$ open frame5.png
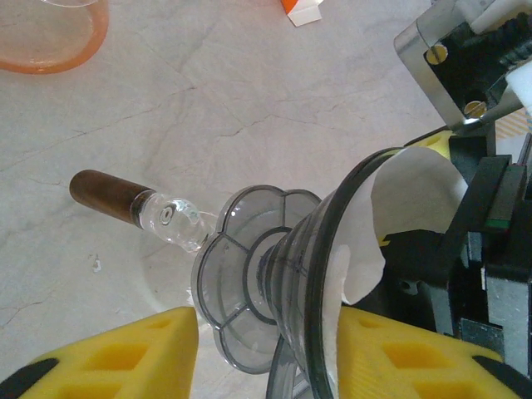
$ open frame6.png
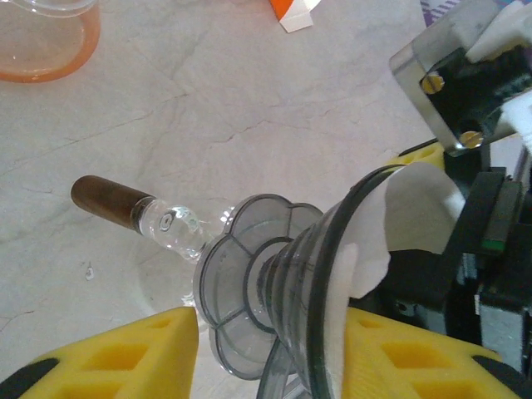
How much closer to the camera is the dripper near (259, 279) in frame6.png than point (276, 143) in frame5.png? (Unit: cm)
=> 16.0 centimeters
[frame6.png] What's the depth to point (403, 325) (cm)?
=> 7.6 centimeters
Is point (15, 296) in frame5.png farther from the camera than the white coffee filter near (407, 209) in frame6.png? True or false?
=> True
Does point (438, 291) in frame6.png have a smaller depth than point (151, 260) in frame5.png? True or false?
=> True
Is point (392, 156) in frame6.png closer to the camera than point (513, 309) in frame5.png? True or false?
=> False
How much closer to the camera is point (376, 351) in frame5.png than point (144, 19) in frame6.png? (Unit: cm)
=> 19.9 centimeters
